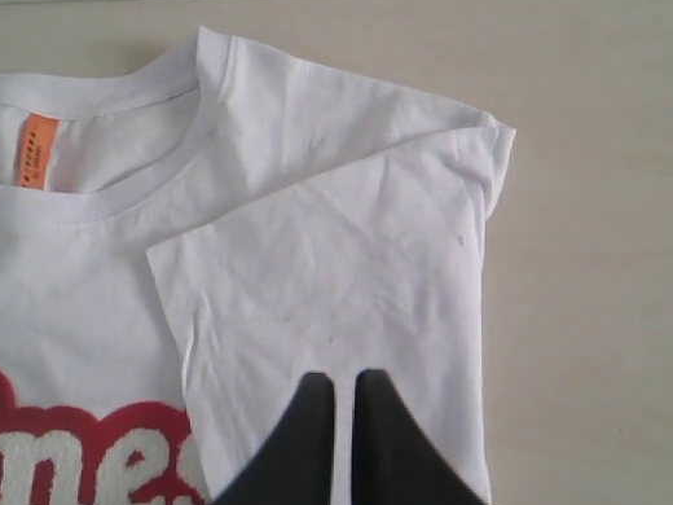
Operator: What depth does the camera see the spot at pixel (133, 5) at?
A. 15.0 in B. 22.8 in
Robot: A.
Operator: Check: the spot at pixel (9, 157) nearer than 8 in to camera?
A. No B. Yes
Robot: A.
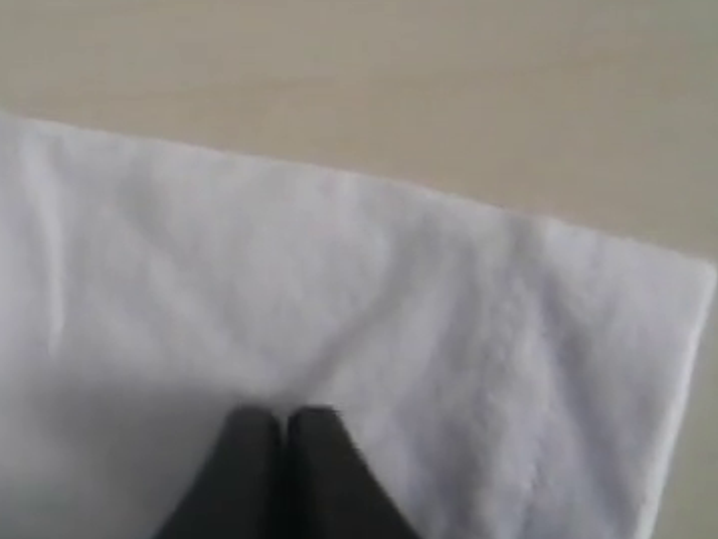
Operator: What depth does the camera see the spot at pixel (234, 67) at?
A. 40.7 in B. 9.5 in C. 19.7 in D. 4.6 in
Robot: D.
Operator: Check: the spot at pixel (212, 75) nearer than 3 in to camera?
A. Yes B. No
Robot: B.
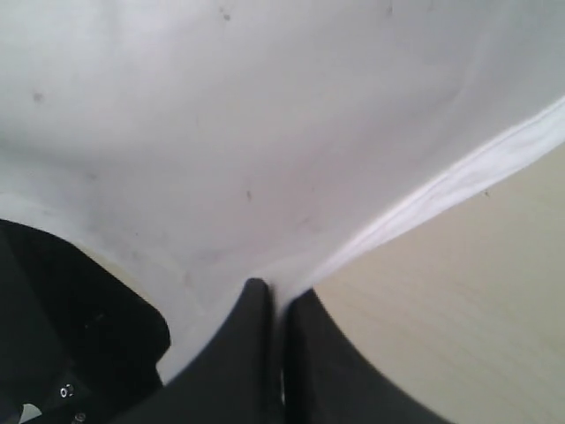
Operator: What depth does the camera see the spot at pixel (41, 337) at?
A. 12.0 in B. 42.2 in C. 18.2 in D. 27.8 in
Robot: C.
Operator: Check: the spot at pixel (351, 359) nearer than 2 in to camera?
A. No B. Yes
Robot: A.
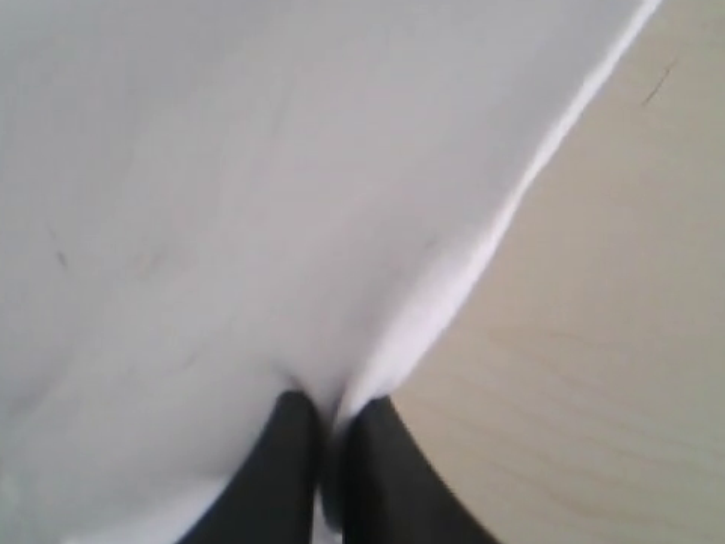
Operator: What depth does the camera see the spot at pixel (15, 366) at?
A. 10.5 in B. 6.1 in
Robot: A.
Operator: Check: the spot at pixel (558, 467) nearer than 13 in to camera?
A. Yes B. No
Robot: A.
